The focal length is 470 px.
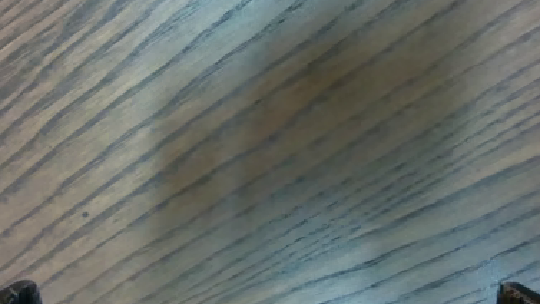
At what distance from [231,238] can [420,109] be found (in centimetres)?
8.1

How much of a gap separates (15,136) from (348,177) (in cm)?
12.4

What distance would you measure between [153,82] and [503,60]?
116 mm

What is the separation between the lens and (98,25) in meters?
0.16

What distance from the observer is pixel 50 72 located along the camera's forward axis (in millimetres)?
163

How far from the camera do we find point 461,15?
0.14m

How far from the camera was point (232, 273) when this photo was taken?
17.7 cm

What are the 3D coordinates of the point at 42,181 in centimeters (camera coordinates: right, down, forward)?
(-8.6, 1.1, 17.5)

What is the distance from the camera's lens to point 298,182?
16.5 centimetres

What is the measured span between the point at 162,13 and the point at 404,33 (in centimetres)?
8.0

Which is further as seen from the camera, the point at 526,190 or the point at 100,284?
the point at 100,284

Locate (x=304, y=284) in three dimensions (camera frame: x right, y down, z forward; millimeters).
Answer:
(13, 50, 176)

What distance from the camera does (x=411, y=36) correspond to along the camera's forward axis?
0.487 ft

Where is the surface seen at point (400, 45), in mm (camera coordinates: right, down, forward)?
(42, -35, 150)

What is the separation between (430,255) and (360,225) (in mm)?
27

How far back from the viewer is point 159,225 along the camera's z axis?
17.5cm

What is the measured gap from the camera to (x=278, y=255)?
0.17 metres

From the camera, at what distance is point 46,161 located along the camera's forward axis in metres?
0.17

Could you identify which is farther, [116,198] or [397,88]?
[116,198]

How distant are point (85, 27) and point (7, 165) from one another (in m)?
0.06
